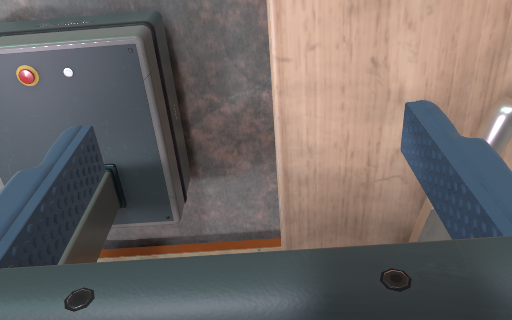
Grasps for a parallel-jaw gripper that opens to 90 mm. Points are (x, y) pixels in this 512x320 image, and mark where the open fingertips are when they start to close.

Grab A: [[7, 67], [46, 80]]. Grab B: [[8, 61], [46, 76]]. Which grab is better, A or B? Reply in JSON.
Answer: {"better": "A", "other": "slips"}

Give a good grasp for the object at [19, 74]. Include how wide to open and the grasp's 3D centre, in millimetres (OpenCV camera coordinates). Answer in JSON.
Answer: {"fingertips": [[14, 70], [38, 81]], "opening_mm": 51, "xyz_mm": [-499, -183, 970]}

